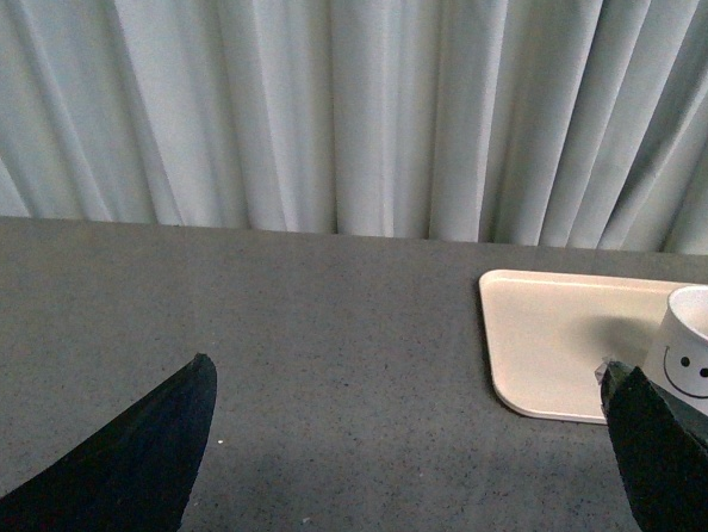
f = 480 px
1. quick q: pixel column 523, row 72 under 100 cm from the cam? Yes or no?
Yes.
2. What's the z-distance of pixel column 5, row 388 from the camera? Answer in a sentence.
Pixel column 5, row 388 appears at a camera distance of 42.3 cm.
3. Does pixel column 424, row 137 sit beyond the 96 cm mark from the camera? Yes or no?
No.
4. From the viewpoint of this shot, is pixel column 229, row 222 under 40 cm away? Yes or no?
No.
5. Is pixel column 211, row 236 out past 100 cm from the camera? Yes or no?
No.
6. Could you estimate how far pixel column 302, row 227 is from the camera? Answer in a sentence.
The range from the camera to pixel column 302, row 227 is 71.7 cm.
